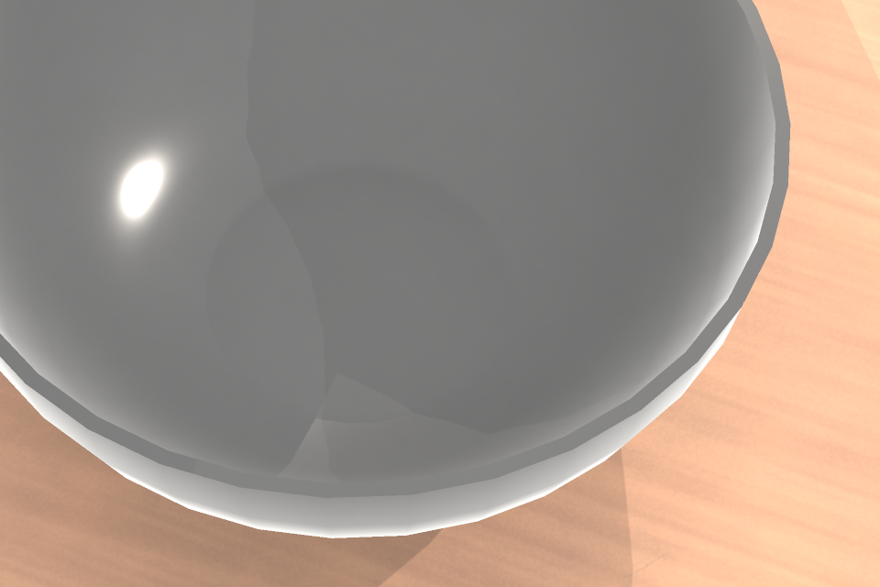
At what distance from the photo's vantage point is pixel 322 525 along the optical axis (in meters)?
0.367

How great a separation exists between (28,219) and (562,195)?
0.123 m

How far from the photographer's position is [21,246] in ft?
1.407

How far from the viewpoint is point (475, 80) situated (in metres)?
0.477

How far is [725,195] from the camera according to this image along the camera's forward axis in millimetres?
426

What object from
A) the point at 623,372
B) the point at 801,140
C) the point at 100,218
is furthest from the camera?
the point at 801,140

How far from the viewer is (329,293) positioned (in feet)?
1.503

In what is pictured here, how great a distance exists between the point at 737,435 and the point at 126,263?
0.143 metres

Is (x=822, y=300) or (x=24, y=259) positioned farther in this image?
(x=822, y=300)

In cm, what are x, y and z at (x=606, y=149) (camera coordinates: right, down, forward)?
(3.9, -3.3, 46.1)

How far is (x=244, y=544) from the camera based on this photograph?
42.8 centimetres

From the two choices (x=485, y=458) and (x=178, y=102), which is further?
(x=178, y=102)

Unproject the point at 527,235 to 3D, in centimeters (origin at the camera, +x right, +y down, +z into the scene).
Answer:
(2.0, -1.4, 46.6)

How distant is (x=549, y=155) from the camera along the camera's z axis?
47.0 centimetres

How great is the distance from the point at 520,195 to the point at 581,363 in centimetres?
5.1

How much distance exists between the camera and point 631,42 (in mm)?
454

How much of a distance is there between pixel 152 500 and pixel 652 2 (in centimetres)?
15.6
